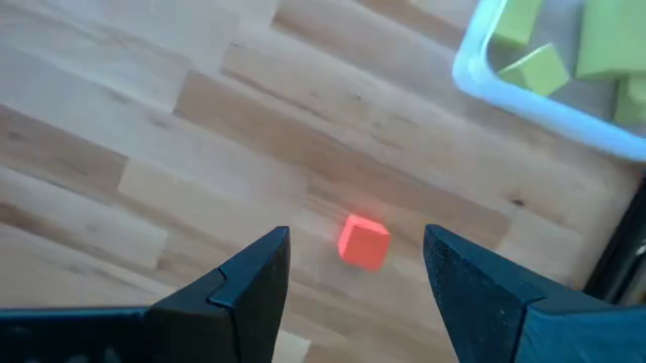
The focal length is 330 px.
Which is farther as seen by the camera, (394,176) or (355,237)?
(394,176)

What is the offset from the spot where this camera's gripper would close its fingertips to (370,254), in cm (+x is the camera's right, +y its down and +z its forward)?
(2.1, 3.5, 13.3)

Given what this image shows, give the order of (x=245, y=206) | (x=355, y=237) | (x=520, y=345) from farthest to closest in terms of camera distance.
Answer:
(x=245, y=206) → (x=355, y=237) → (x=520, y=345)

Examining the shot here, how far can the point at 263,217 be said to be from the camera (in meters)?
0.267

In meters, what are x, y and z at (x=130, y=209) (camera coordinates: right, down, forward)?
(-0.159, 0.022, 0.261)

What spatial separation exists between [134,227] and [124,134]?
74 mm

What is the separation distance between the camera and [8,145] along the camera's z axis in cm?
25.1

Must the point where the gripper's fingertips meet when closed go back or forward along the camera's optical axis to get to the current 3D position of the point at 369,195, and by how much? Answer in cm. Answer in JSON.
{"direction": "forward", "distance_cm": 16.0}

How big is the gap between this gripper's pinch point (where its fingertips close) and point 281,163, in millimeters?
165

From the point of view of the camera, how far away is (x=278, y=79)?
255 mm

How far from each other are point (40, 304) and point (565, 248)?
44.6 cm

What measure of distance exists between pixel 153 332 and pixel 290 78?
0.239m

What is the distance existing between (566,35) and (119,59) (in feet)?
1.154

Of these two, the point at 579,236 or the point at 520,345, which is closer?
the point at 520,345

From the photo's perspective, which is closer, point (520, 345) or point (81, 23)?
point (520, 345)

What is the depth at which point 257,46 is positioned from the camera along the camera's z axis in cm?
25.1

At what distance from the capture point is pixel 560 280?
28.6 cm

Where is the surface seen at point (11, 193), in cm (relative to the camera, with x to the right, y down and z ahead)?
(-25.0, 0.8, 25.5)

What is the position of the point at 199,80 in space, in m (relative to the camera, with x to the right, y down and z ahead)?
(-0.100, -0.079, 0.252)

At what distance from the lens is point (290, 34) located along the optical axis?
0.251 metres

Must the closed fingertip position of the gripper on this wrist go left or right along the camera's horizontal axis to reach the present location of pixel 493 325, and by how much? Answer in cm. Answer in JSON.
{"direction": "right", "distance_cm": 2.4}

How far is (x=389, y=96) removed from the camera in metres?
0.260

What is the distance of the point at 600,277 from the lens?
27.4cm

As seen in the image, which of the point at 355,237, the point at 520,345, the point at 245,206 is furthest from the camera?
the point at 245,206

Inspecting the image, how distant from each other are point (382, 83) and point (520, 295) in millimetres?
221

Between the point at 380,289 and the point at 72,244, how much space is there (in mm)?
256

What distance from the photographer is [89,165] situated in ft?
0.839
